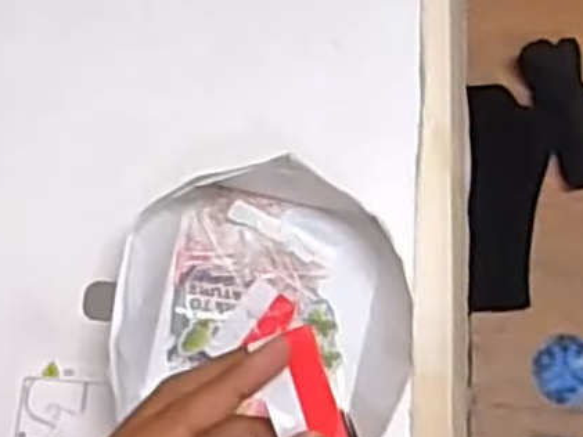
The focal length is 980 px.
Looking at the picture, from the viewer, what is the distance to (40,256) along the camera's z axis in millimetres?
596

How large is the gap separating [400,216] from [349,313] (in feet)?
0.232

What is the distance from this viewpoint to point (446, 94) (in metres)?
0.643

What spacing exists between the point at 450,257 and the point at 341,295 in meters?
0.075

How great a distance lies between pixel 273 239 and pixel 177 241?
58mm

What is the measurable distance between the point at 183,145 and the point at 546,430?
1.137ft

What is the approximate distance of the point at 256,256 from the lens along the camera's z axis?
1.939ft

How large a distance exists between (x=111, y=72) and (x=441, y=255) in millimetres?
242

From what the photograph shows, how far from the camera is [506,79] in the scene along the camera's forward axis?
0.829 metres

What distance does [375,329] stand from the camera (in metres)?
0.580

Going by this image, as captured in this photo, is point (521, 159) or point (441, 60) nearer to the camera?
point (441, 60)

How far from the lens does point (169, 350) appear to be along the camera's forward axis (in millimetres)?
567

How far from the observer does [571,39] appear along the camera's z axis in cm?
81.8

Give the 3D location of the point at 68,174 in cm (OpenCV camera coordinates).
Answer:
(-14.1, -2.7, 61.2)

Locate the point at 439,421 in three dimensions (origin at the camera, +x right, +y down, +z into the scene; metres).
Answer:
(0.084, 0.115, 0.577)

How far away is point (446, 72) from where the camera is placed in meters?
0.647

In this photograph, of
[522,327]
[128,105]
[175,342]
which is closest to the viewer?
[175,342]

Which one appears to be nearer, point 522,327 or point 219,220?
point 219,220

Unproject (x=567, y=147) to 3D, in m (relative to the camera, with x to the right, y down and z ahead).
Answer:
(0.220, -0.058, 0.798)

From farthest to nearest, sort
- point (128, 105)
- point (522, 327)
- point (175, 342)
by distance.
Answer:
point (522, 327) > point (128, 105) > point (175, 342)

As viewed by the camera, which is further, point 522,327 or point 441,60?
point 522,327

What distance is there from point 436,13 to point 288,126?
131 mm

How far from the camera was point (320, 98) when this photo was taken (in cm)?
63.4
